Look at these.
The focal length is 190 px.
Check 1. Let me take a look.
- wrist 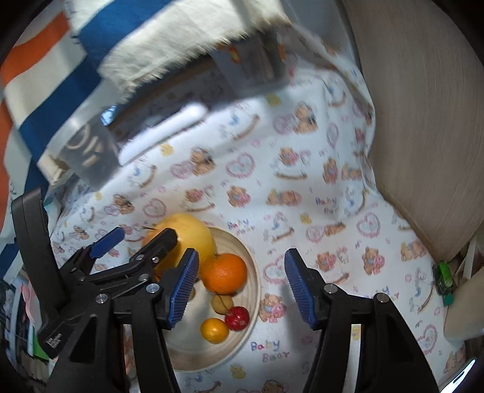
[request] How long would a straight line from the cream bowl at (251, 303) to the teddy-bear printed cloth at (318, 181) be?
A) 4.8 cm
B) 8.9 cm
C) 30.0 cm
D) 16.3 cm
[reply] D
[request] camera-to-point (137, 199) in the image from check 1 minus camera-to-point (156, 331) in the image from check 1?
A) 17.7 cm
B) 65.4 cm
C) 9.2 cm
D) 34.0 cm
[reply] A
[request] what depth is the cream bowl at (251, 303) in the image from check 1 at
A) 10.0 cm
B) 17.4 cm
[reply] B
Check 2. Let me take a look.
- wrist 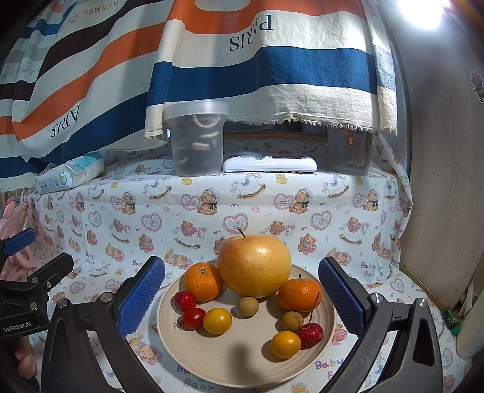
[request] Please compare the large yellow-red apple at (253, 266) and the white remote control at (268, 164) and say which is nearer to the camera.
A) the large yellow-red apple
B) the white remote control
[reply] A
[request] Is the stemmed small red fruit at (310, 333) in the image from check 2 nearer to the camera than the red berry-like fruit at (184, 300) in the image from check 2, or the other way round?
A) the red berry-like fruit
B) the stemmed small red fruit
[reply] B
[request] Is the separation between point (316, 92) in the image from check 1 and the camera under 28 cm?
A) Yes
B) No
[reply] A
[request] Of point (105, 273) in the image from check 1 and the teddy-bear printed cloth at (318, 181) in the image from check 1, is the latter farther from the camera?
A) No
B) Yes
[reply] B
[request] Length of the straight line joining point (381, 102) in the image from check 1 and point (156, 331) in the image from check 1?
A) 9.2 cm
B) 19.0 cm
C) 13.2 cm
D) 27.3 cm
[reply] D
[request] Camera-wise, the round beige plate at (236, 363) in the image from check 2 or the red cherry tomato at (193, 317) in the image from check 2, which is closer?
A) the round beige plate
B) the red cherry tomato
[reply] A
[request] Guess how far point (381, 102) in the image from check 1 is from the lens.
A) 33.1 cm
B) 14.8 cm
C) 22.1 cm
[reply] B
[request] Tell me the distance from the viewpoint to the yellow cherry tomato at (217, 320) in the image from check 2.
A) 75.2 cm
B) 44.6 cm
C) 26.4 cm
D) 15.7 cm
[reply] D
